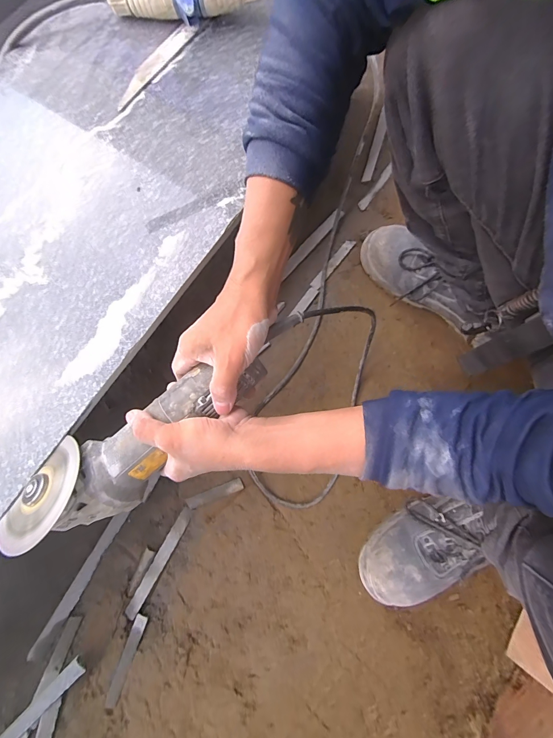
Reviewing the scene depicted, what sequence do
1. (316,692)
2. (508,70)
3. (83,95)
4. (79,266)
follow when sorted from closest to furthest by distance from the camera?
1. (508,70)
2. (79,266)
3. (83,95)
4. (316,692)

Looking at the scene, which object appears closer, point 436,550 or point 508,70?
point 508,70

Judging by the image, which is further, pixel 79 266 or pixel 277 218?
pixel 79 266

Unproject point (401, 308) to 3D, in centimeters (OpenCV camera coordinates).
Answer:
(22.7, -11.0, 59.7)

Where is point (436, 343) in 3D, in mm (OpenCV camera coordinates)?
(276, -44, 565)

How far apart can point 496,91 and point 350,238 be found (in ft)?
1.342

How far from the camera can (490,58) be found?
0.679ft

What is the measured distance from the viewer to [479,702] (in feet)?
1.576

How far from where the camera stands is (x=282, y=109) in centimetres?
24.9

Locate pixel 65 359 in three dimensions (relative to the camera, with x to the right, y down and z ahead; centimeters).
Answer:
(-22.7, -1.0, 34.6)

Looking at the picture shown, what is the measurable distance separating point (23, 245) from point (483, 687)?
0.866m

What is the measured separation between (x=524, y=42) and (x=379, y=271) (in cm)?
38.0

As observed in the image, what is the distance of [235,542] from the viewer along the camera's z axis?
1.678ft

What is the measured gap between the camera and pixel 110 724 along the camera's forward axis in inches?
17.91

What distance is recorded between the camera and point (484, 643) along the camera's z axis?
1.630 ft

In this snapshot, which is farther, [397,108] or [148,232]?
[148,232]

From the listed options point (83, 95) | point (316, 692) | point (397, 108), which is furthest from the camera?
point (316, 692)

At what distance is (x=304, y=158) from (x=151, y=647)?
2.168 ft

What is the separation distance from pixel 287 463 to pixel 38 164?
0.463 meters

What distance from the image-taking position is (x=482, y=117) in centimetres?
22.8

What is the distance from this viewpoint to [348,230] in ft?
2.047

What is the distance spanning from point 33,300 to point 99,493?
0.745 feet

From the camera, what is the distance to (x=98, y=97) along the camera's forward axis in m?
0.424
